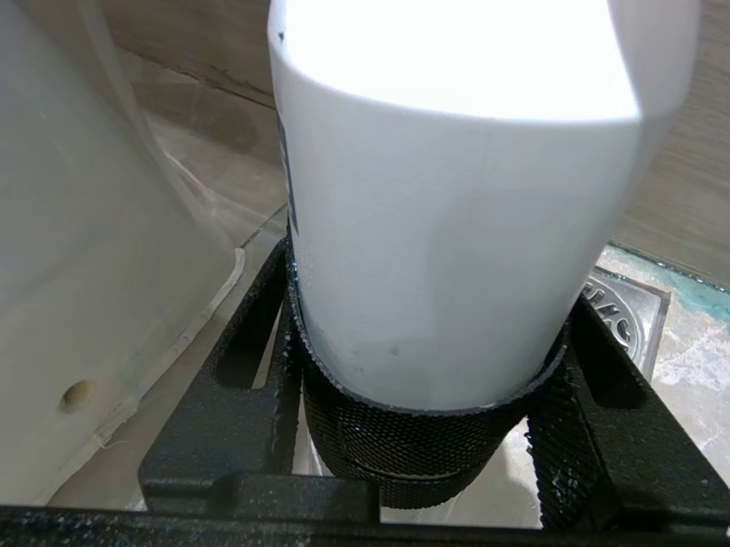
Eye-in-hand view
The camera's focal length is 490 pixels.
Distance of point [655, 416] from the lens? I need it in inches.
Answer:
3.0
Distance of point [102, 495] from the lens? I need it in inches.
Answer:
8.9
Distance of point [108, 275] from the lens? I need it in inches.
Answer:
8.5
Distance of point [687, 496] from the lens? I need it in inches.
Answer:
2.6
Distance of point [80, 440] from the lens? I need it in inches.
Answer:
9.2
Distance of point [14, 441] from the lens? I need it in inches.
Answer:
7.9
